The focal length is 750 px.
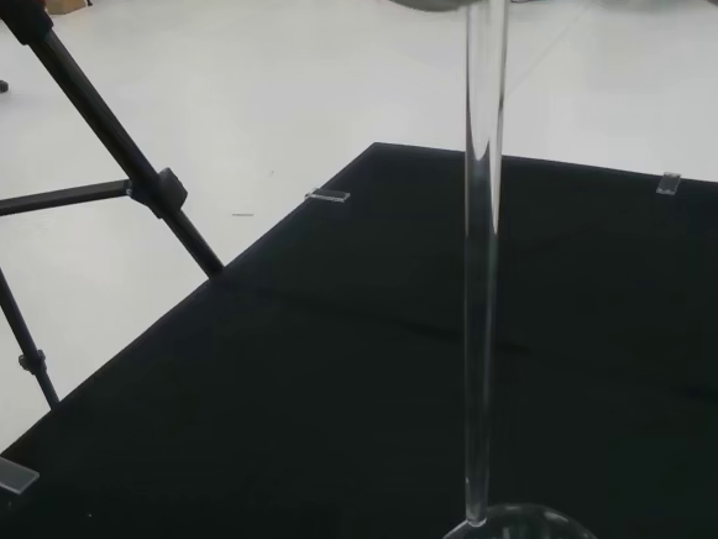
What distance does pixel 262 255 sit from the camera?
2.351 ft

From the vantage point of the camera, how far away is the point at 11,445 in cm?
52.8

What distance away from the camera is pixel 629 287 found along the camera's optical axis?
0.625m

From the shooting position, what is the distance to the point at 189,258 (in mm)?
2073

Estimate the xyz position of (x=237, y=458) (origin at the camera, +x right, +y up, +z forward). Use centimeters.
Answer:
(-7.9, -12.3, 49.8)

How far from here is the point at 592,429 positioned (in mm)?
492

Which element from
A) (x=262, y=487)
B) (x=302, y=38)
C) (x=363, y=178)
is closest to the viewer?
(x=262, y=487)

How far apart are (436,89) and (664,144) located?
36.33 inches

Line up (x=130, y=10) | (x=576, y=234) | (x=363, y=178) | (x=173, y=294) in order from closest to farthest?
(x=576, y=234), (x=363, y=178), (x=173, y=294), (x=130, y=10)

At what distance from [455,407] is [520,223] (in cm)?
26.8

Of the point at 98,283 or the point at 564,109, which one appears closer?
the point at 98,283

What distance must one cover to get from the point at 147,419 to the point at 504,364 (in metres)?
0.258

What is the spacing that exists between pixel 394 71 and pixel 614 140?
1085mm

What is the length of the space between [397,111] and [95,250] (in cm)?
119.5

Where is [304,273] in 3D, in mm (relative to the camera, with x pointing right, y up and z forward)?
(-49, -4, 683)

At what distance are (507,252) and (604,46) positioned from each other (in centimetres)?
284.8

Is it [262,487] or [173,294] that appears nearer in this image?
[262,487]

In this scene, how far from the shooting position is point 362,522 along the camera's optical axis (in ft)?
1.460

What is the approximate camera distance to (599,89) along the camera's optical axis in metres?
2.795

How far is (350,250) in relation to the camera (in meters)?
0.713

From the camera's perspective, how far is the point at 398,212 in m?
0.770

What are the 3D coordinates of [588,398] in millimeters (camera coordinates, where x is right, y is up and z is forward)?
(157, -88, 517)

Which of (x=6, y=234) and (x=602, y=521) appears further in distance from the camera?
(x=6, y=234)
